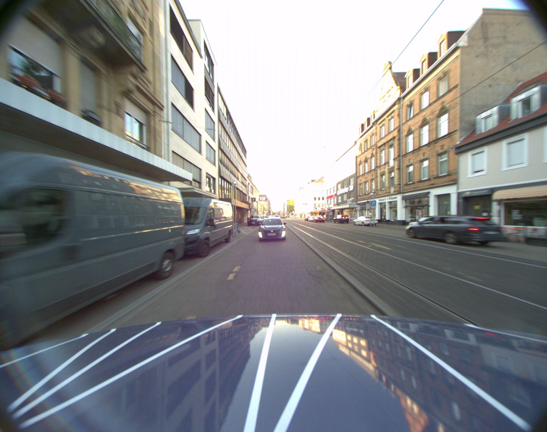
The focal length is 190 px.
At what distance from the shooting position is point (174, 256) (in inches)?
206

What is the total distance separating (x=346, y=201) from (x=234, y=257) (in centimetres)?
4129

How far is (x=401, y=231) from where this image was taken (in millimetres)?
18816

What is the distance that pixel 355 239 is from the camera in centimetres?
1208

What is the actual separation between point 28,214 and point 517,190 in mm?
21971

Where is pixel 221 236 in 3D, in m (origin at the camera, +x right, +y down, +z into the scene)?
(-2.68, 0.90, 9.70)

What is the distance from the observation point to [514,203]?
46.7 ft

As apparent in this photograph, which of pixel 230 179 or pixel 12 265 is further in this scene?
pixel 230 179

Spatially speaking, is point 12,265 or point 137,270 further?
point 137,270

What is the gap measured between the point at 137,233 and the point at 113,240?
562 mm

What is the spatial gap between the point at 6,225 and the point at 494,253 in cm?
1348

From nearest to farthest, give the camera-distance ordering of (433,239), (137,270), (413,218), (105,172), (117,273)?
(117,273)
(137,270)
(105,172)
(433,239)
(413,218)

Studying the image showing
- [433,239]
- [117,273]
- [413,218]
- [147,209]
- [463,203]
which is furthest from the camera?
[413,218]

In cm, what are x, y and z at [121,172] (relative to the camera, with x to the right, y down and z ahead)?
(-655, -195, 822)

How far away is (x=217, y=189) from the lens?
22.2 meters

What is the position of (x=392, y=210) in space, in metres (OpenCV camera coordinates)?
(17.03, -1.15, 27.65)

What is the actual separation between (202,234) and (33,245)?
5046 mm

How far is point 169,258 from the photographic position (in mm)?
5218

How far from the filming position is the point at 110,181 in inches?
132

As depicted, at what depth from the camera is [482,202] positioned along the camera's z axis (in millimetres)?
16872

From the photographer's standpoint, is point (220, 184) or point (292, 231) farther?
point (220, 184)

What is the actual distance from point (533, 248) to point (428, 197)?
12843mm

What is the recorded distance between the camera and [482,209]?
16.9 metres
